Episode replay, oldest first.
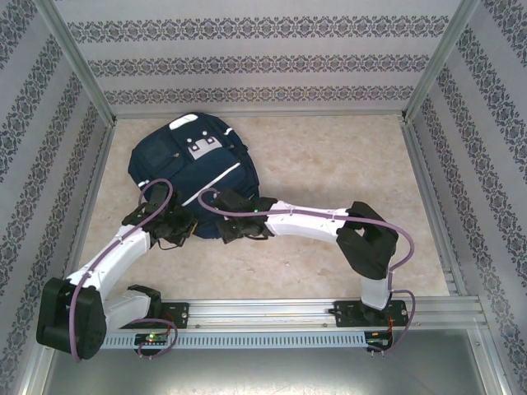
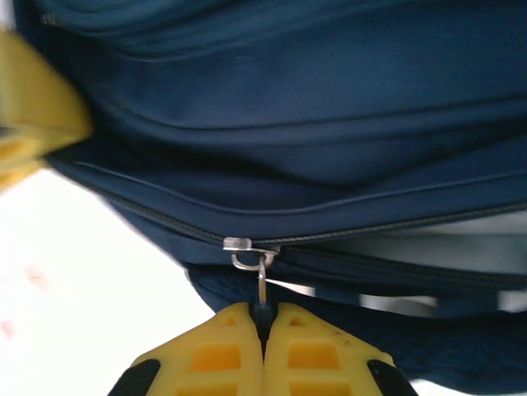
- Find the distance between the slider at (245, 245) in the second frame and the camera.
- 4.2in.
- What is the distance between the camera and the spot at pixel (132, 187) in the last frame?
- 4.5in.
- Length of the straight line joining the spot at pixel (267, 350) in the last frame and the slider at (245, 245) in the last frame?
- 1.7in.
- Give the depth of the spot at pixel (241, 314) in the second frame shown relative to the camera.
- 3.3in.
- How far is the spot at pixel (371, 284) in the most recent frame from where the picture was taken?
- 4.9in.
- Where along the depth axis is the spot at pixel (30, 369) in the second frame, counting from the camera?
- 7.5in.
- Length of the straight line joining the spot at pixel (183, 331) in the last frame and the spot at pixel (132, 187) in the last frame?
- 3.6in.
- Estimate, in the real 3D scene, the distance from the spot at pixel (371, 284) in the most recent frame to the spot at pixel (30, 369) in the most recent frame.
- 8.0in.
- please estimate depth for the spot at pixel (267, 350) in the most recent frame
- 2.7in.
